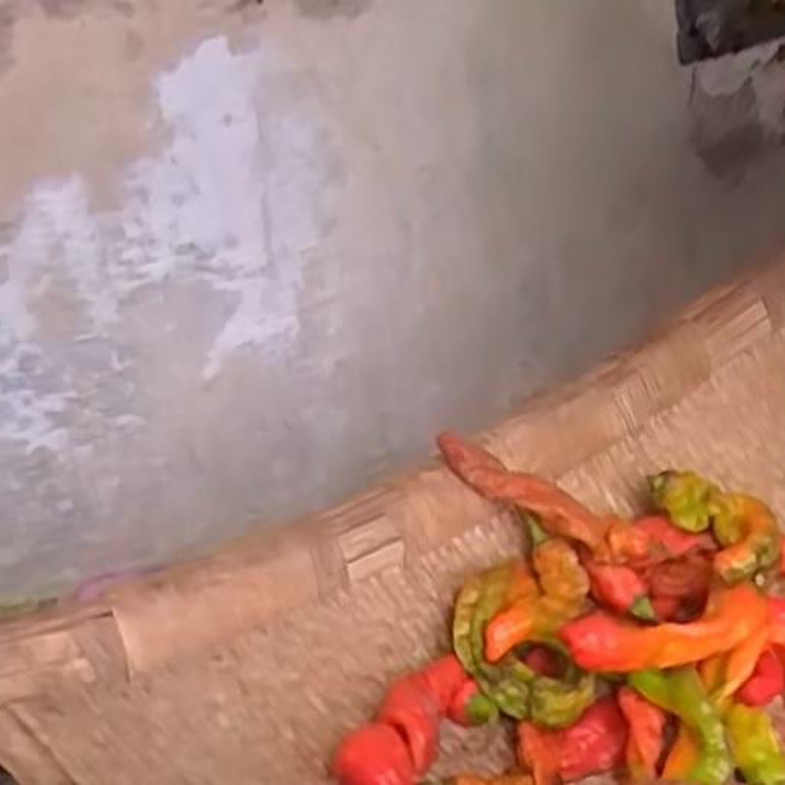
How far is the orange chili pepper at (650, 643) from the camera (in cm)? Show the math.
Edges: (569, 651), (768, 614)
Actual size: about 9.1 cm
Apparent size = sqrt((768 - 569)^2 + (651 - 614)^2) = 202 px
Focal length: about 980 px
Depth = focal length * actual size / apparent size = 980 * 9.1 / 202 = 44.1 cm
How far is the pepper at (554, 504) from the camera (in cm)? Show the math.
Edges: (436, 441), (642, 552)
Actual size: about 11.8 cm
Apparent size = sqrt((642 - 436)^2 + (552 - 441)^2) = 234 px
Depth = focal length * actual size / apparent size = 980 * 11.8 / 234 = 49.4 cm
